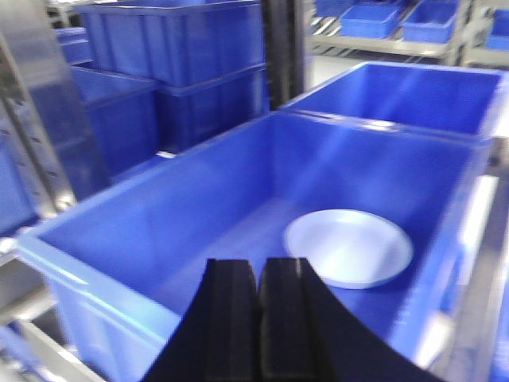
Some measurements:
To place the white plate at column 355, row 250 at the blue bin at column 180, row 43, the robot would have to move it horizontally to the left in the image.
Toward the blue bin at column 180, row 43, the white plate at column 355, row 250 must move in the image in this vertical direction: up.
